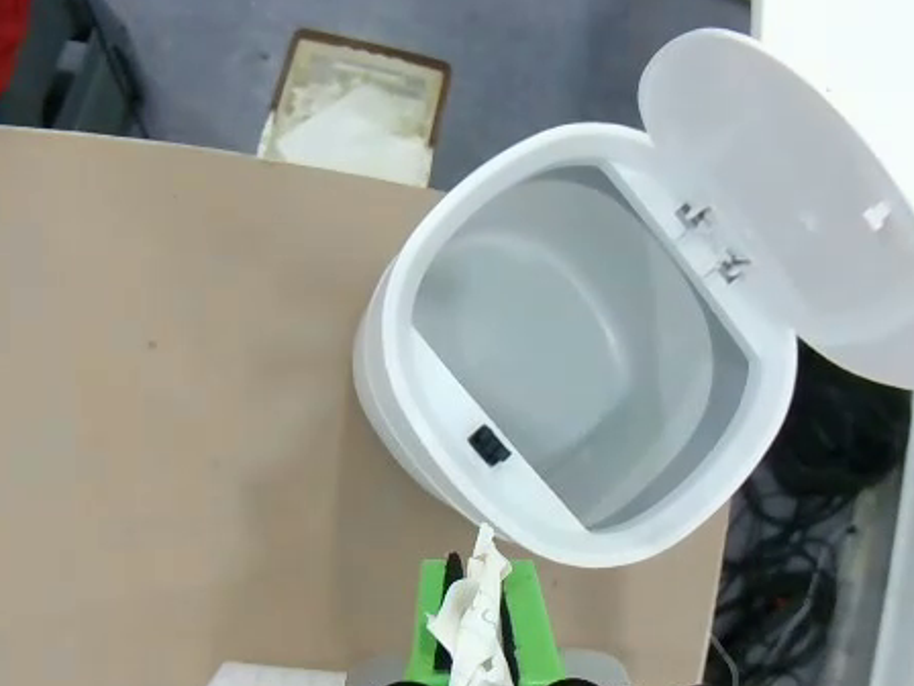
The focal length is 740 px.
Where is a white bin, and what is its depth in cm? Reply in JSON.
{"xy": [602, 303], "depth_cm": 32.9}
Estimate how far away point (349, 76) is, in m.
1.04
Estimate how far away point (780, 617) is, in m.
1.40
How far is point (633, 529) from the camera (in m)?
0.23
